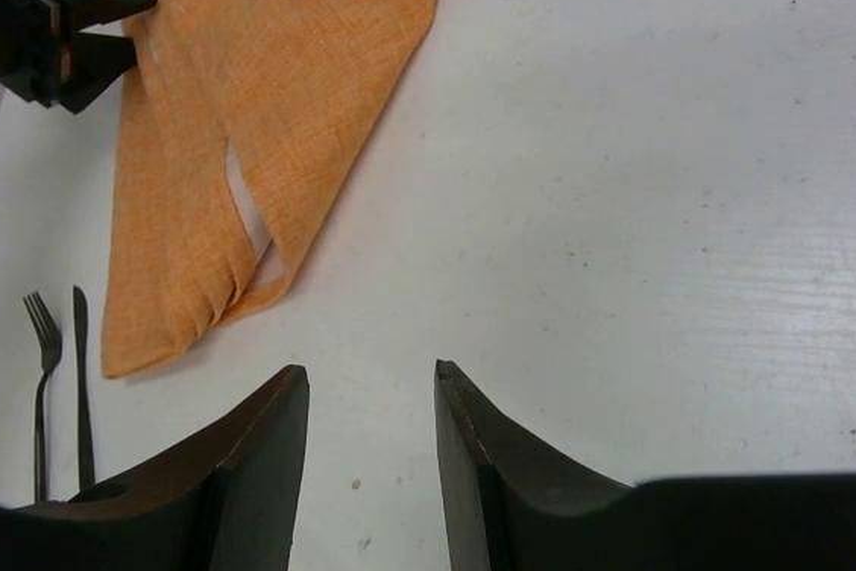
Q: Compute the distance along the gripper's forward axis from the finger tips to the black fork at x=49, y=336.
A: 19.0cm
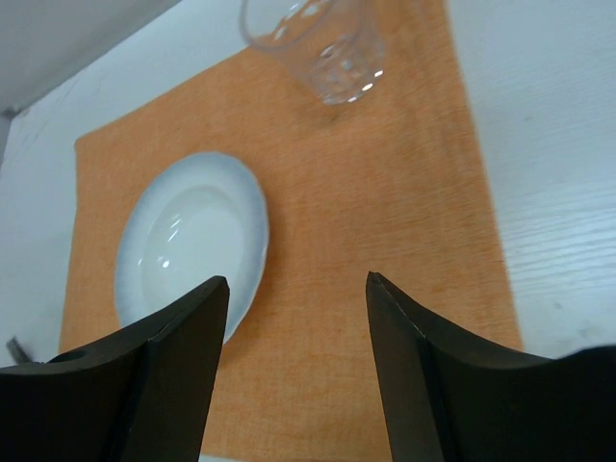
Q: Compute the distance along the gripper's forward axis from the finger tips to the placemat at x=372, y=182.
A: 12.7cm
